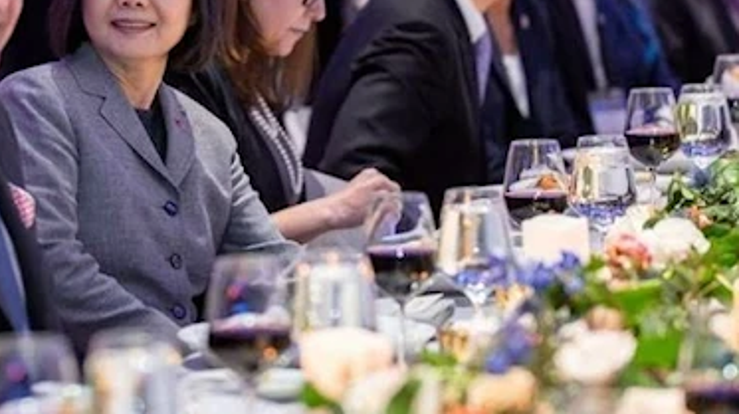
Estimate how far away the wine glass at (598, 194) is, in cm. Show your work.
Endpoints: (604, 135), (600, 240)
Real size ≈ 15.4 cm
Size in the image = sqrt((604 - 600)^2 + (240 - 135)^2) = 105 px
Focal length ≈ 3910 px
Distance = focal length * real size / size in the image = 3910 * 15.4 / 105 = 573.5 cm
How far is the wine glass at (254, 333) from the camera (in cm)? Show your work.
Endpoints: (244, 253), (250, 413)
Real size ≈ 16.1 cm
Size in the image = sqrt((250 - 244)^2 + (413 - 253)^2) = 160 px
Distance = focal length * real size / size in the image = 3910 * 16.1 / 160 = 393.4 cm
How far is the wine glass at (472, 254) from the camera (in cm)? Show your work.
Endpoints: (477, 186), (476, 309)
Real size ≈ 14.3 cm
Size in the image = sqrt((477 - 476)^2 + (309 - 186)^2) = 123 px
Distance = focal length * real size / size in the image = 3910 * 14.3 / 123 = 454.6 cm
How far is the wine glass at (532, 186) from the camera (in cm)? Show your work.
Endpoints: (519, 139), (519, 222)
Real size ≈ 12.5 cm
Size in the image = 222 - 139 = 83 px
Distance = focal length * real size / size in the image = 3910 * 12.5 / 83 = 588.9 cm
